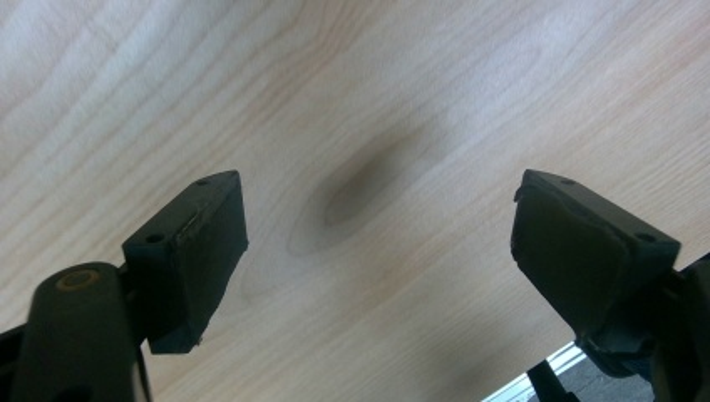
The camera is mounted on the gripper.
(1) From where this photo was taken, how far away is point (32,257)? Tell me briefly.
Solution: Roughly 6.1 inches.
(2) So which is further, point (287,359) or point (283,178)? Tell me briefly.
Solution: I think point (287,359).
(3) Which is the more faraway one, point (652,304) or point (528,340)? Tell me briefly.
Solution: Point (528,340) is deeper.
